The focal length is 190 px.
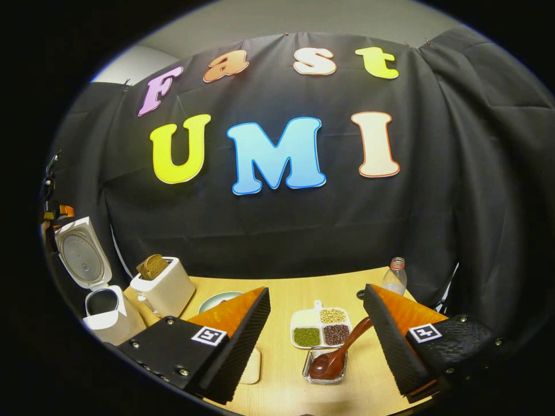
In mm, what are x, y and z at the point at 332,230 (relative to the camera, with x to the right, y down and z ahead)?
(200, 94, 659)

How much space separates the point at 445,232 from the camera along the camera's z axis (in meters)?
0.517

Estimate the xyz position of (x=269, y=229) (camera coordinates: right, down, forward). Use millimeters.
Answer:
(-30, 88, 685)

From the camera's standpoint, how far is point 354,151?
61.4 cm

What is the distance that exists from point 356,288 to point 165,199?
0.834 metres

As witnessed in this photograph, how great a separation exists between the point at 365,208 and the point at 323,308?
1.397 feet

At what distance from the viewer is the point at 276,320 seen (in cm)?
41.7

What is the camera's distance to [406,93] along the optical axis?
0.532 meters

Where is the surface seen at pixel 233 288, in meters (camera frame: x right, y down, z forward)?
(-0.168, 0.319, 0.597)

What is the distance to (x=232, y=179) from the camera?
67.4cm

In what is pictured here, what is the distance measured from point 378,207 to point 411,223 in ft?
0.564

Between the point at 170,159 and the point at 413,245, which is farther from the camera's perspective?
the point at 170,159

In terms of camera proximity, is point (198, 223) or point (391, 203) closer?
point (391, 203)

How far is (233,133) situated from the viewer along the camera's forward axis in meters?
0.647

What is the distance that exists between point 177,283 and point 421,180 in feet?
3.235

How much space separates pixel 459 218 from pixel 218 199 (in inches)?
37.68

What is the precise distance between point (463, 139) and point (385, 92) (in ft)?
1.355

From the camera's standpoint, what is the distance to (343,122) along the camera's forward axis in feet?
1.985

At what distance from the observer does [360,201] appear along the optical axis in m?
0.632

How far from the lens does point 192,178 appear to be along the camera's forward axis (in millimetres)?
688
